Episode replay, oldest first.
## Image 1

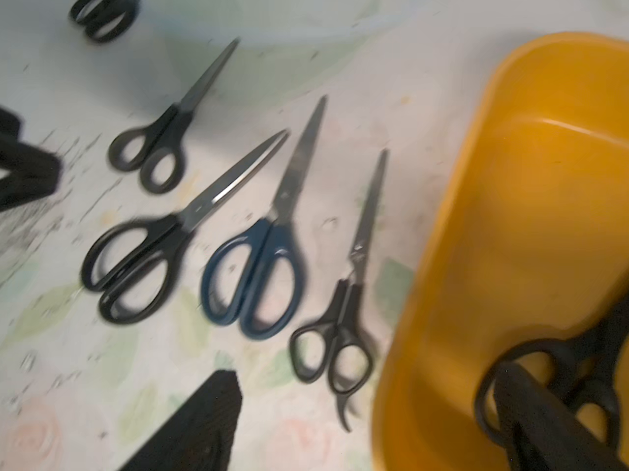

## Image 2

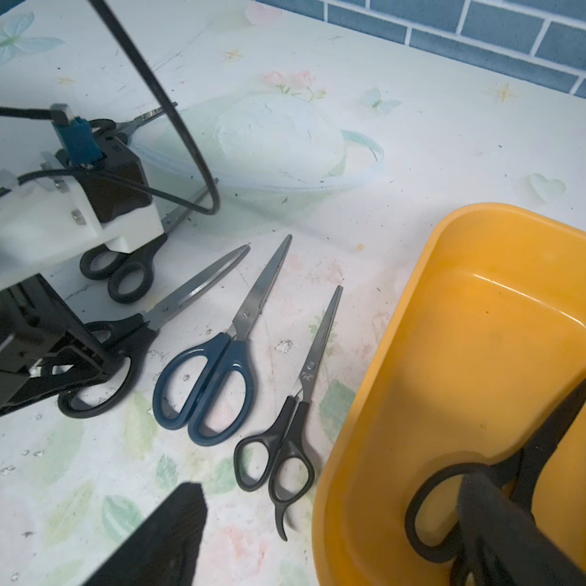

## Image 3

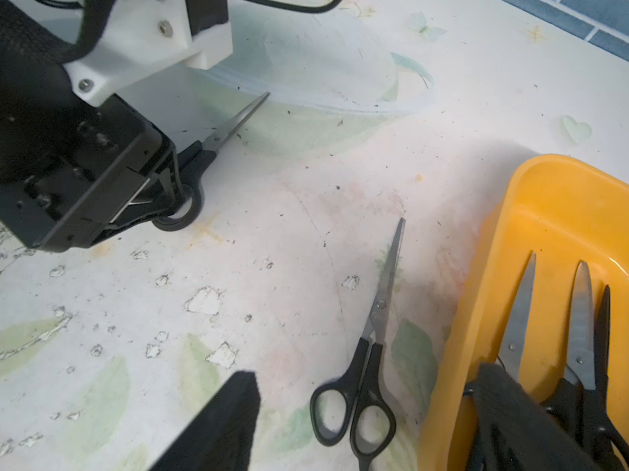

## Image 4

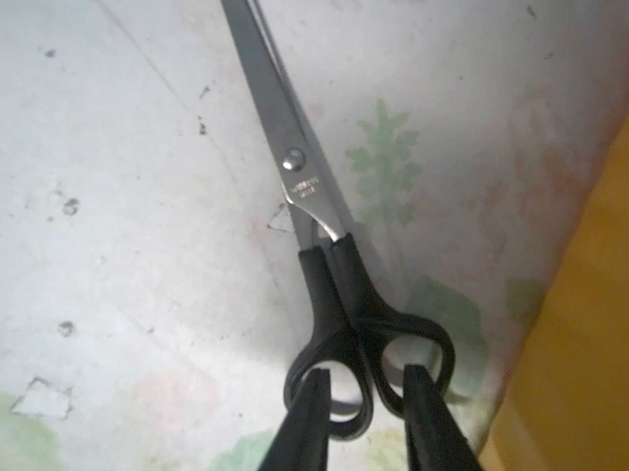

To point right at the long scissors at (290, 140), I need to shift two centimetres left and six centimetres up.
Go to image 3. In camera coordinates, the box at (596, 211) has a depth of twenty-seven centimetres.
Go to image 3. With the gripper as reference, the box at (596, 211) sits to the right.
